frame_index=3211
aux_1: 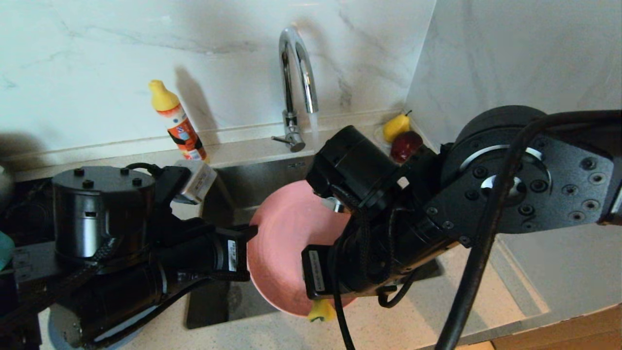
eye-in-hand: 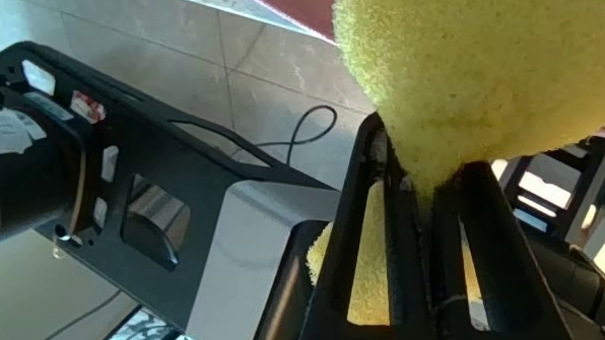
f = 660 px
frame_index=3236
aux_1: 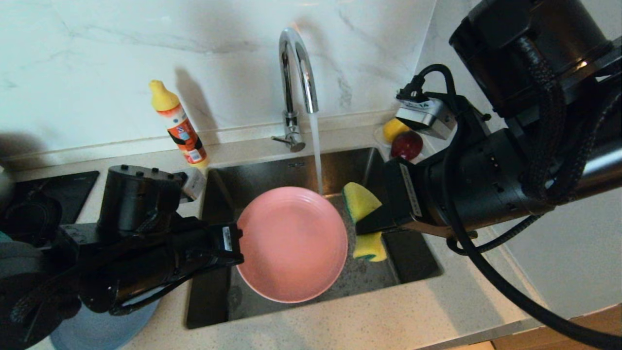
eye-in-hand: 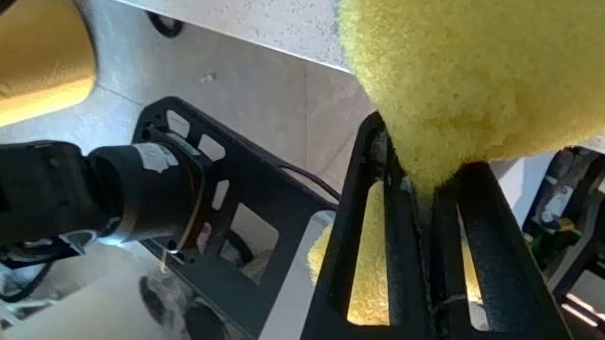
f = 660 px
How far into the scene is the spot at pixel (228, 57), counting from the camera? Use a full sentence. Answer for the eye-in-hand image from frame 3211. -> The depth at the spot at pixel (228, 57) is 64.4 in.
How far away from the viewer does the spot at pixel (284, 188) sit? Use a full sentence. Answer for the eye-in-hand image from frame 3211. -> The spot at pixel (284, 188) sits 17.1 in from the camera.
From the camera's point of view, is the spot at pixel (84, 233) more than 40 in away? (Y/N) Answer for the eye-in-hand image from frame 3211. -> N
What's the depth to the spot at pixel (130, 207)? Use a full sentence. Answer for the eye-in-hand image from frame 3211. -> The spot at pixel (130, 207) has a depth from the camera of 19.3 in.
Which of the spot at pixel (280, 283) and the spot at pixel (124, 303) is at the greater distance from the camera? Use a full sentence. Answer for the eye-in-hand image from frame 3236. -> Of the spot at pixel (280, 283) and the spot at pixel (124, 303), the more remote from the camera is the spot at pixel (124, 303).
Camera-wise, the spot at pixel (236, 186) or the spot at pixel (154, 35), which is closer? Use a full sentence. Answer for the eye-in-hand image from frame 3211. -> When the spot at pixel (236, 186) and the spot at pixel (154, 35) are compared by distance to the camera, the closer is the spot at pixel (236, 186).
